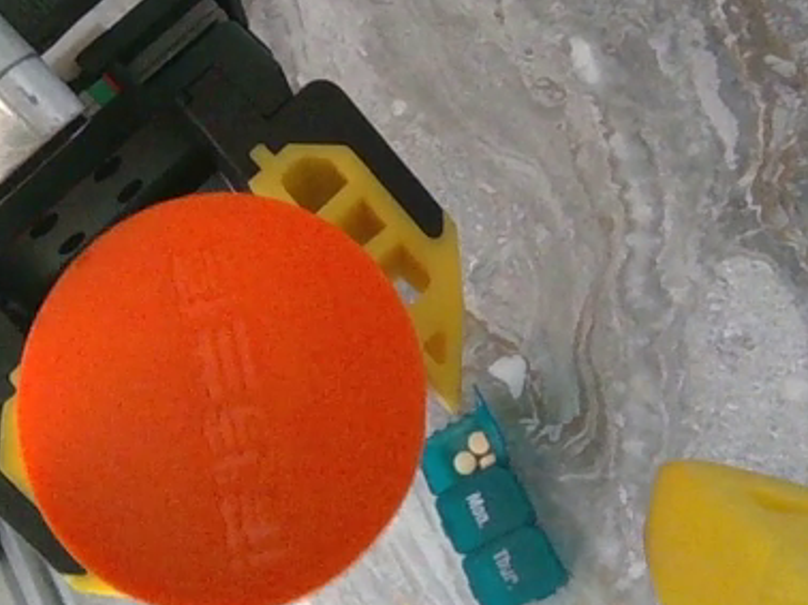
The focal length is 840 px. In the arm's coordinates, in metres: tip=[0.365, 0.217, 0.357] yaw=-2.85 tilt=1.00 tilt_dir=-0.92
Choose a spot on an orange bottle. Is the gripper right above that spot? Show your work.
Orange bottle: at (223, 405)
Where the gripper would land: (307, 510)
Offset right in the picture ~ -0.008 m
Offset up in the picture ~ 0.012 m
Picture right, in the arm's axes = (cos(yaw), sin(yaw)) = (cos(-2.85), sin(-2.85)) = (-0.958, -0.287)
Picture up, in the arm's axes = (-sin(yaw), cos(yaw)) = (0.287, -0.958)
Move = offset right * picture right + offset up * picture up = -0.008 * (-0.958, -0.287) + 0.012 * (0.287, -0.958) = (0.011, -0.009) m
Target = tip + move = (0.365, 0.217) + (0.011, -0.009) = (0.376, 0.208) m
Length of the move = sqrt(0.011**2 + (-0.009)**2) = 0.014 m
Lined up (within 0.02 m)? 0.014 < 0.02, so yes
